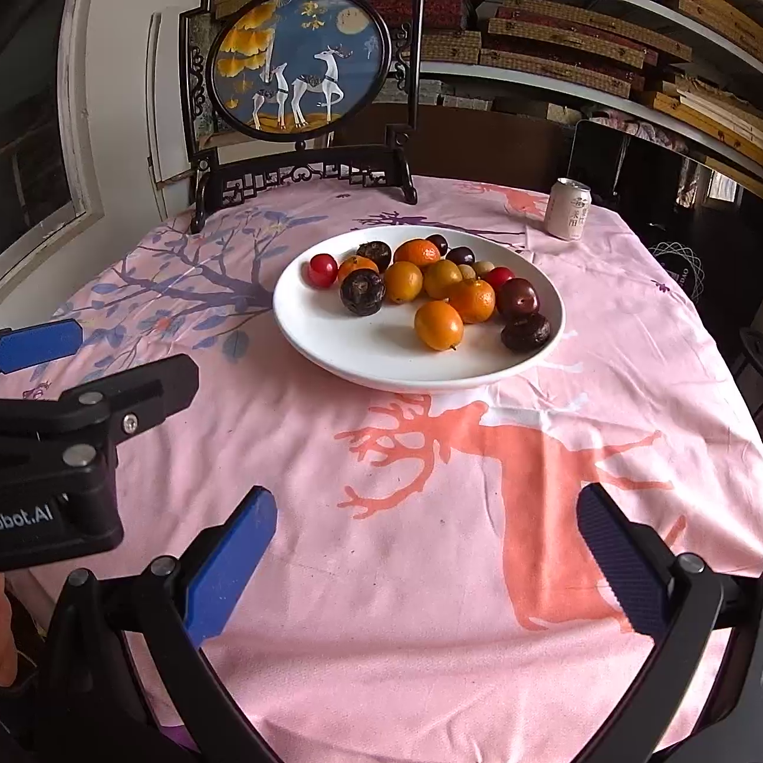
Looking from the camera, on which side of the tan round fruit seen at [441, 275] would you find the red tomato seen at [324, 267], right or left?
left
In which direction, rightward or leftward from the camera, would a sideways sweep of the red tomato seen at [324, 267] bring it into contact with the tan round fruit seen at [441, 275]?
rightward
